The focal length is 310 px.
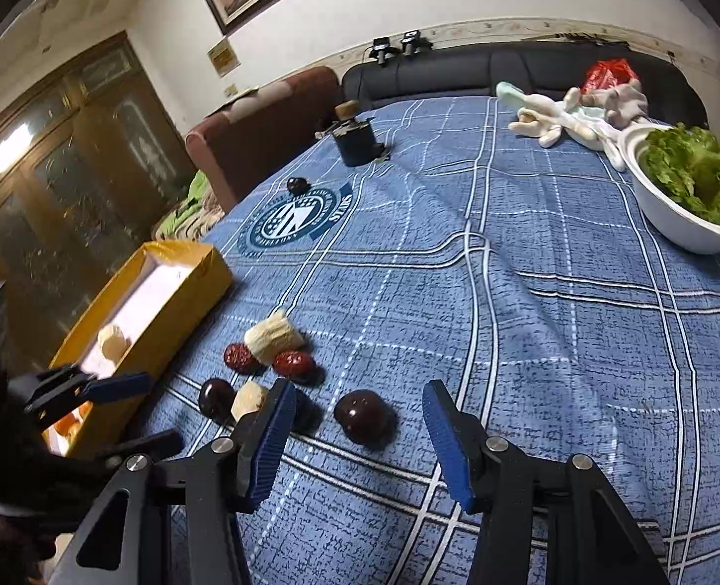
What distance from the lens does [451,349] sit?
0.547 ft

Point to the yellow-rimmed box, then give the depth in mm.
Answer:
[186, 303], 241 mm

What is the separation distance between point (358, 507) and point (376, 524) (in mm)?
13

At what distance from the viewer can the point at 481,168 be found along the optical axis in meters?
0.277

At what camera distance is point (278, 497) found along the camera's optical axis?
0.133 m

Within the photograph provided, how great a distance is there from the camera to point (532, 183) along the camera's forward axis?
0.243 m

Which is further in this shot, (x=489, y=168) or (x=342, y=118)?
(x=342, y=118)

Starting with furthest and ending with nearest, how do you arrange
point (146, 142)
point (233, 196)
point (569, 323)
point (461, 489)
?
point (146, 142), point (233, 196), point (569, 323), point (461, 489)

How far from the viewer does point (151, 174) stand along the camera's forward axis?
8.051 ft

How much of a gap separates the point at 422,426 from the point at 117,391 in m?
0.204

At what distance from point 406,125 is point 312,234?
305mm

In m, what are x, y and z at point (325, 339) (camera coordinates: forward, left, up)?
(0.201, 0.023, -0.031)

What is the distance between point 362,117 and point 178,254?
454mm

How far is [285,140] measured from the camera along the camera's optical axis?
1380 millimetres

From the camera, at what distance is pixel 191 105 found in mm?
2284

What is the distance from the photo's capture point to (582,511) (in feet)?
0.138

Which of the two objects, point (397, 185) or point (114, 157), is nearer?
point (397, 185)

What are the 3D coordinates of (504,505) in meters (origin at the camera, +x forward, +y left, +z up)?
(0.051, -0.033, -0.047)
